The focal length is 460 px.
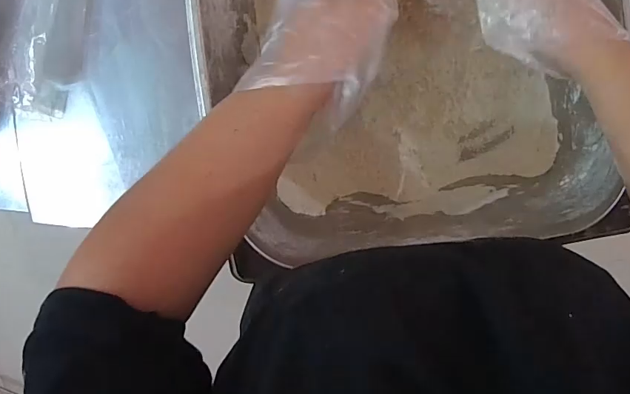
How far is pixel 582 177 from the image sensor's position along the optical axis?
13.51 inches

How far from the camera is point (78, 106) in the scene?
0.485 metres

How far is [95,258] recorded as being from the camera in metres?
0.243

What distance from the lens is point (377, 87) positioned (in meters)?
0.418

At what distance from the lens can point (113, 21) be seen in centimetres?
45.0

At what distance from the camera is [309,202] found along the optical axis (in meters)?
0.438

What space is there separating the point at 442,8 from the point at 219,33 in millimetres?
171

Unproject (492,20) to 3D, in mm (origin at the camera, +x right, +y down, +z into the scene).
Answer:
(109, -108, 252)

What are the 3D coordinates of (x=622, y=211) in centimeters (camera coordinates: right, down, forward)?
(22.9, 2.0, 29.0)

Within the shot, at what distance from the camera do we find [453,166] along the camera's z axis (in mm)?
439

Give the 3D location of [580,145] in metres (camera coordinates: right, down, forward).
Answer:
(0.238, -0.040, 0.361)

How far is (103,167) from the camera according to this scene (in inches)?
19.58

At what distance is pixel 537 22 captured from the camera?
0.759ft
